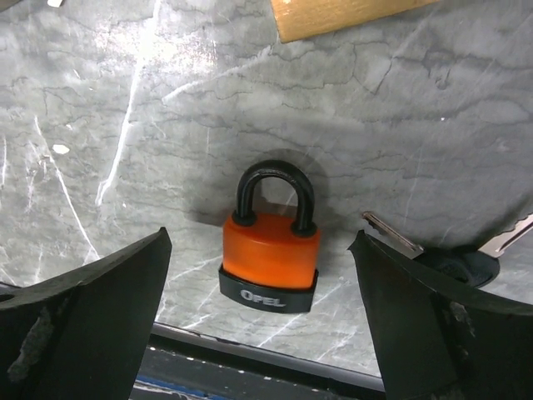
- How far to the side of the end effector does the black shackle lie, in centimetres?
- Looks like 0.5 centimetres right.
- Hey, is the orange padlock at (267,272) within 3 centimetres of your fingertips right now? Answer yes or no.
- yes
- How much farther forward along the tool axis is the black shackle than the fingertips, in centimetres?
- 1.0 centimetres.
